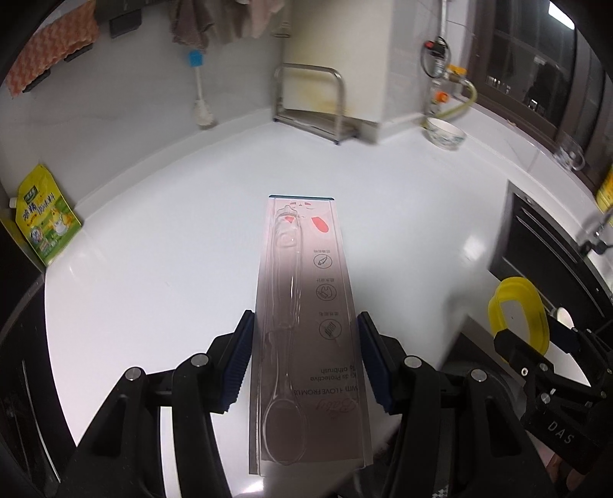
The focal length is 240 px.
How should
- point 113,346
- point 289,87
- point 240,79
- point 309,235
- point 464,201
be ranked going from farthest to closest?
point 289,87
point 240,79
point 464,201
point 113,346
point 309,235

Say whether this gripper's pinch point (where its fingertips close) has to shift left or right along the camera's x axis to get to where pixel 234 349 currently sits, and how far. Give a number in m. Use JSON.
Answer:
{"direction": "left", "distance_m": 0.029}

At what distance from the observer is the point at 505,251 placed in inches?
11.41

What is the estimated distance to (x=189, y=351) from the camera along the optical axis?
19.8 centimetres

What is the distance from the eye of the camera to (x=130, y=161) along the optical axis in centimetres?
34.9

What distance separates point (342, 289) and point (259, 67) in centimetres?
55.9

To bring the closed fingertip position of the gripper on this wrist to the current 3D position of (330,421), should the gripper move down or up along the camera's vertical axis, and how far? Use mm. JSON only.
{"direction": "down", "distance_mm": 36}

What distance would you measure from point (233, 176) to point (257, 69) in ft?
0.999

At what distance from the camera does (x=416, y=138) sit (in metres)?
0.529

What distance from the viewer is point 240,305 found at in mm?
233

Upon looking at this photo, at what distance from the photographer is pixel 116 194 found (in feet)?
1.173

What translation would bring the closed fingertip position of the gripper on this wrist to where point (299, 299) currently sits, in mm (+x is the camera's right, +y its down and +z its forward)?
(-4, -11, -1)

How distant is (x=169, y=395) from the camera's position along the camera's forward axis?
0.199ft

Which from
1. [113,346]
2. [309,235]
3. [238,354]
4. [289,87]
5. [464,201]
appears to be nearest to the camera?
[238,354]

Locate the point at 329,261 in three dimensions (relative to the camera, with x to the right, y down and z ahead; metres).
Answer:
(0.014, 0.003, 0.148)

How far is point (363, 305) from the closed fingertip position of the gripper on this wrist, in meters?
0.122

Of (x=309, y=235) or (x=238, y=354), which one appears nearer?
(x=238, y=354)

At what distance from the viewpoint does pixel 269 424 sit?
8.1 centimetres

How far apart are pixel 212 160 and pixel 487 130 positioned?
0.759m

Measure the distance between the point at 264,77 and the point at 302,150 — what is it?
0.799 feet

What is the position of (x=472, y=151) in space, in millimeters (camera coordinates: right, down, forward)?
(511, -325, 535)

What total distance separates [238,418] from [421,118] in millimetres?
822

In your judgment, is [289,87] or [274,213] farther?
[289,87]

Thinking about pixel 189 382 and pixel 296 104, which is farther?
pixel 296 104

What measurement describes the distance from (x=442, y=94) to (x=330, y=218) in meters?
0.631

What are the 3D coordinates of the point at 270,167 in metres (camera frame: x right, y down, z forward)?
(-0.065, -0.162, 0.396)

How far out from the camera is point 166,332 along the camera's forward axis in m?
0.207
